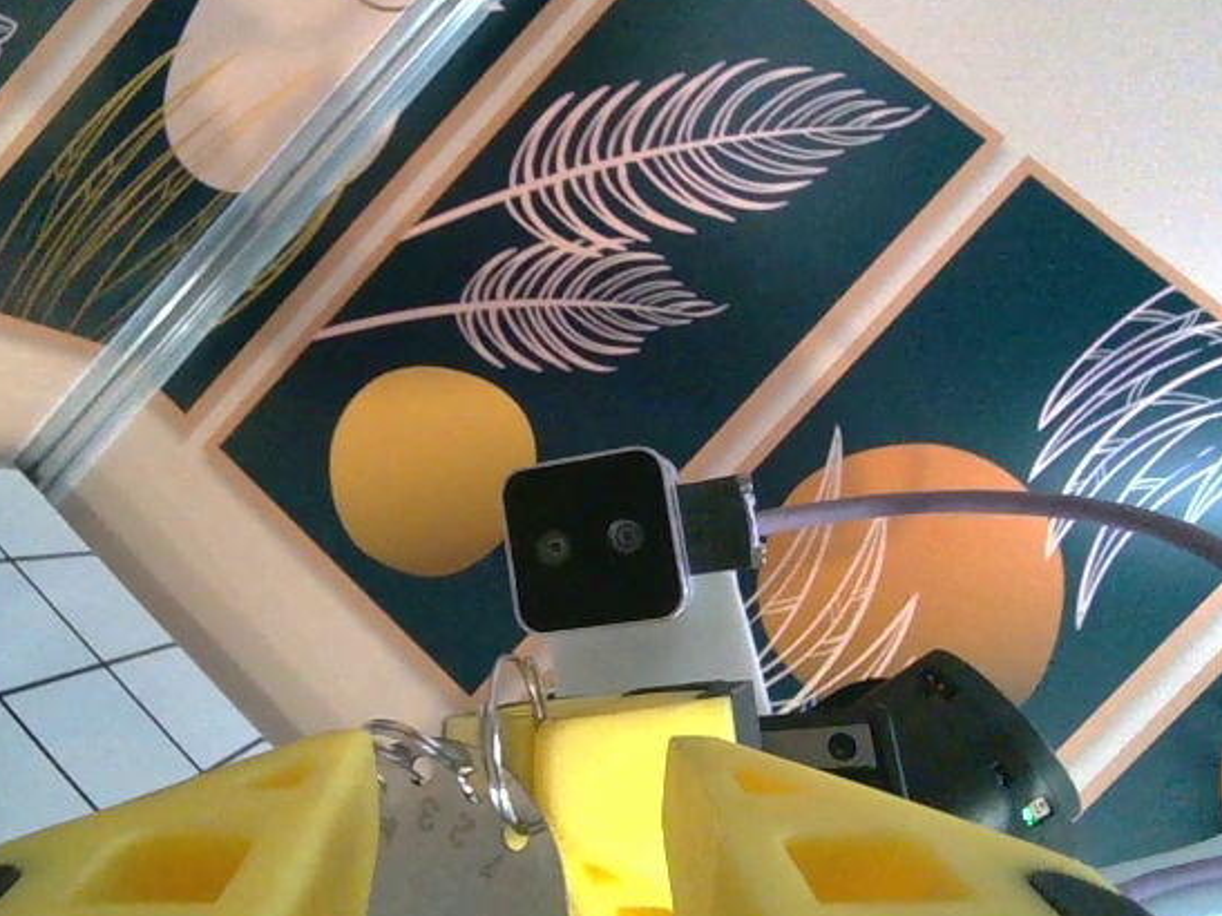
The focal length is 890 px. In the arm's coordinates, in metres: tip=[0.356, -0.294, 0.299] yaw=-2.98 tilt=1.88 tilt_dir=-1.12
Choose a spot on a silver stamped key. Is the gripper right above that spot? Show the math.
Silver stamped key: pixel (468, 876)
Where the gripper would land: below the picture
Gap right in the picture ≈ 0.009 m
Gap up in the picture ≈ 0.018 m
Picture right, in the arm's axes = (cos(yaw), sin(yaw)) = (cos(-2.98), sin(-2.98)) = (-0.987, -0.161)
Picture up, in the arm's axes = (-sin(yaw), cos(yaw)) = (0.161, -0.987)
Move = gap right × picture right + gap up × picture up = 0.009 × (-0.987, -0.161) + 0.018 × (0.161, -0.987) = (-0.006, -0.019) m
New position = tip + move = (0.356, -0.294) + (-0.006, -0.019) = (0.350, -0.313) m
Distance to move = √((-0.006)² + (-0.019)²) = 0.01992 m
Lined up (within 0.02 m)? 0.01992 < 0.02, so yes
